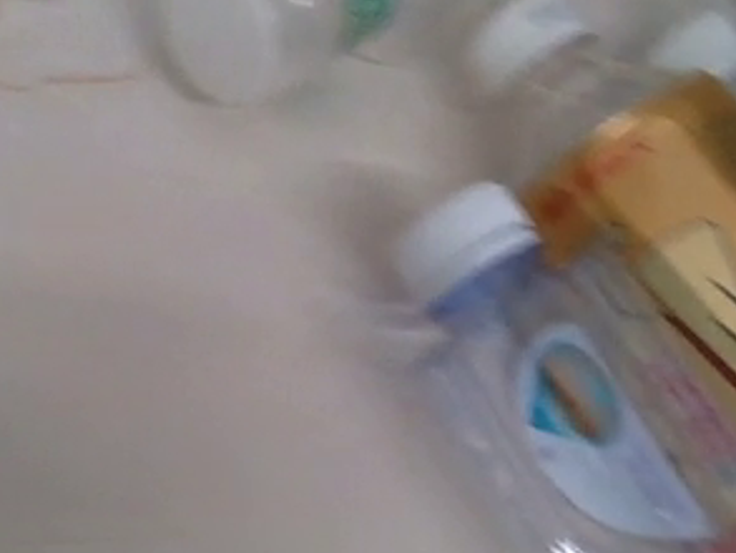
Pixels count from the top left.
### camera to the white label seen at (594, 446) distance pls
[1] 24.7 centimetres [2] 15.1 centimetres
1

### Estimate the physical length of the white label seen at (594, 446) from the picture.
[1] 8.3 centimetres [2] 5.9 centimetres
2

